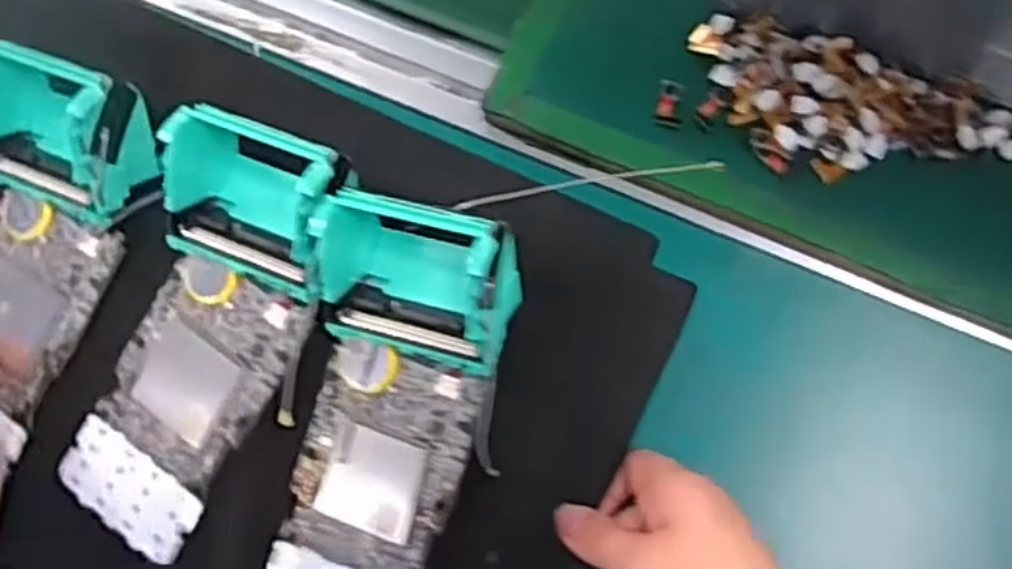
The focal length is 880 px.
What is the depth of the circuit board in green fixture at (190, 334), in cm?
36.1
